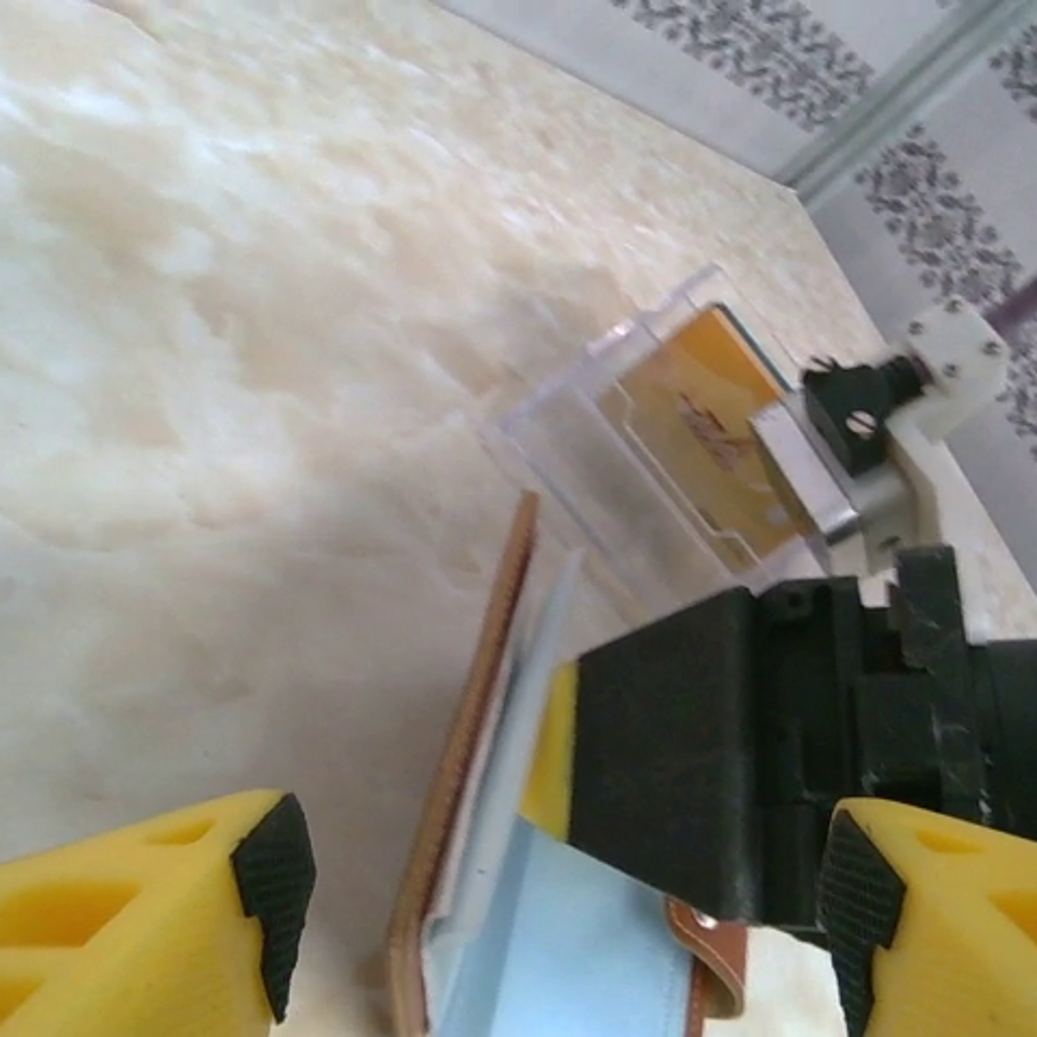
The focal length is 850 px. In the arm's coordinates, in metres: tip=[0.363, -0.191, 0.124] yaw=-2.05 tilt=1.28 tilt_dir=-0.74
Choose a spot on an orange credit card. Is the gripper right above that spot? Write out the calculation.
Orange credit card: at (714, 422)
Going straight down, the gripper lands at: (180, 1006)
Offset right in the picture ~ 0.118 m
Offset up in the picture ~ 0.199 m
Picture right, in the arm's axes = (cos(yaw), sin(yaw)) = (cos(-2.05), sin(-2.05)) = (-0.461, -0.887)
Picture up, in the arm's axes = (-sin(yaw), cos(yaw)) = (0.887, -0.461)
Move = offset right * picture right + offset up * picture up = 0.118 * (-0.461, -0.887) + 0.199 * (0.887, -0.461) = (0.122, -0.196) m
New position = tip + move = (0.363, -0.191) + (0.122, -0.196) = (0.485, -0.387) m
Length of the move = sqrt(0.122**2 + (-0.196)**2) = 0.231 m
Lined up (within 0.02 m)? 0.231 >= 0.02, so no
